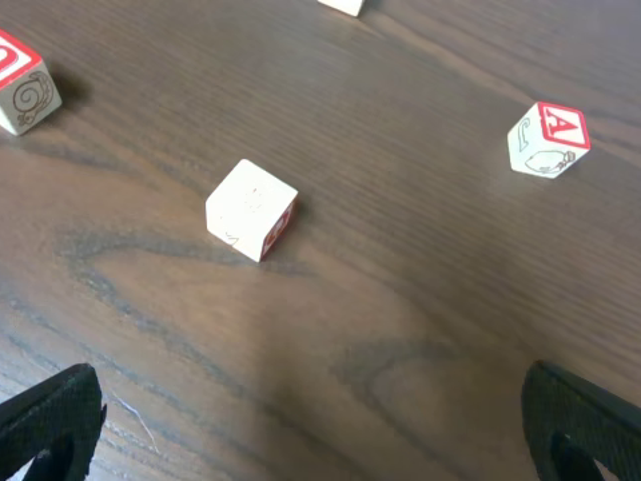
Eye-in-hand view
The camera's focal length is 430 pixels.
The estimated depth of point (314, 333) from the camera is 0.20 metres.
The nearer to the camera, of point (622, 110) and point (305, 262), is point (305, 262).
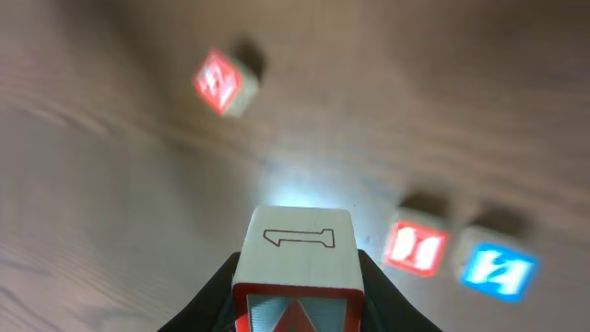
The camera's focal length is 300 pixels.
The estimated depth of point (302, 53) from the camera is 0.22 metres.
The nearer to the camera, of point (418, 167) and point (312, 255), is point (312, 255).
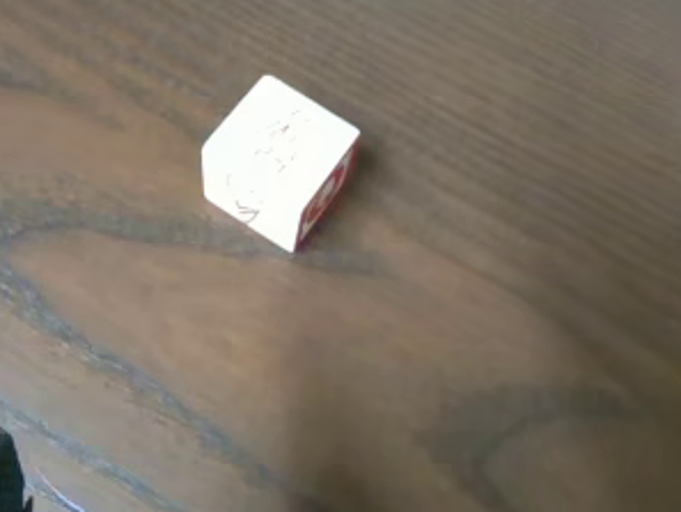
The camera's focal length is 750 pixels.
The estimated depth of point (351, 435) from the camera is 0.19 metres.
